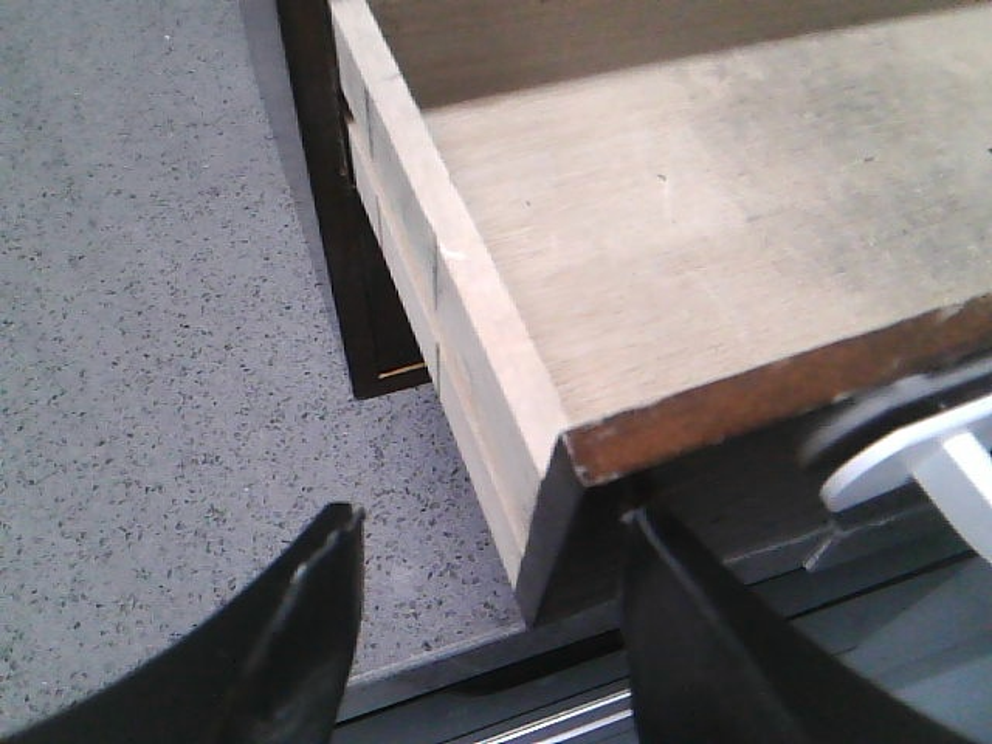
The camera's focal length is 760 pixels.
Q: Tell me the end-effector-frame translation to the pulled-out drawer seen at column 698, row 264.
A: Right 6.3 centimetres; up 1.2 centimetres; forward 12.7 centimetres
